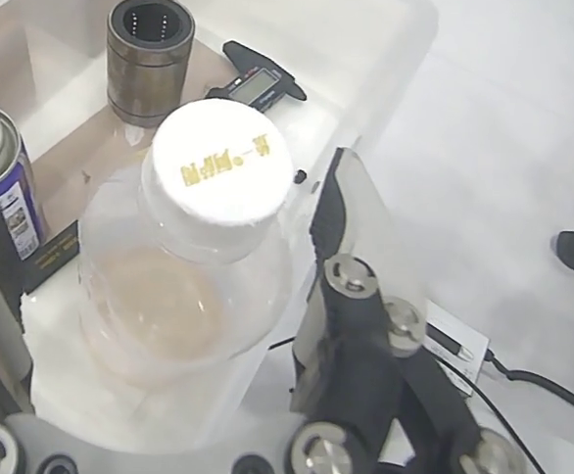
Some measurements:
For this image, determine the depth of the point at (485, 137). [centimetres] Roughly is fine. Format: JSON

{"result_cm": 147}

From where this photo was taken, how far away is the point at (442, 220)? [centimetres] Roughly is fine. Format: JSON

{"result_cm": 129}

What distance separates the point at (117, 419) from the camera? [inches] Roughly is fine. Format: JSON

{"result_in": 9}

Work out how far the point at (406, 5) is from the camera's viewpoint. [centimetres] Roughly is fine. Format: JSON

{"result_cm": 29}

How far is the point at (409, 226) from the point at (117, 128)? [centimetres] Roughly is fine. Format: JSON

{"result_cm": 104}

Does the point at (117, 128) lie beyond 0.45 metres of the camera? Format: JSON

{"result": false}

